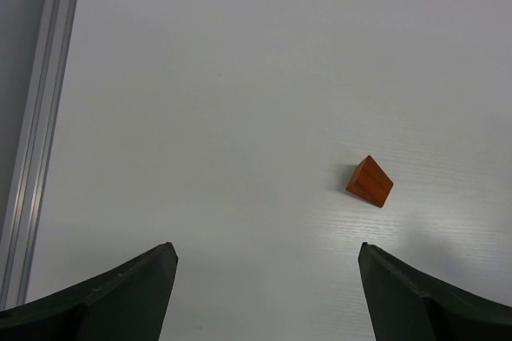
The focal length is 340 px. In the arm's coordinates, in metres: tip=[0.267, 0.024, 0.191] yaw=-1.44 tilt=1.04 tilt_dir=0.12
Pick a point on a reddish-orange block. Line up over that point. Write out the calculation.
Reddish-orange block: pixel (369, 184)
Where the gripper would land: (268, 258)
Offset right in the image ≈ 0.096 m
Offset up in the image ≈ 0.068 m
Image right, in the arm's axes = (cos(yaw), sin(yaw)) = (cos(-1.44), sin(-1.44)) = (0.130, -0.991)
Image up, in the arm's axes = (-sin(yaw), cos(yaw)) = (0.991, 0.130)
Move = offset right × image right + offset up × image up = 0.096 × (0.130, -0.991) + 0.068 × (0.991, 0.130) = (0.080, -0.086) m
Target = tip + move = (0.267, 0.024) + (0.080, -0.086) = (0.347, -0.062) m
Distance to move = √(0.080² + (-0.086)²) = 0.117 m
Lined up before moving (within 0.02 m)? 0.117 ≥ 0.02, so no
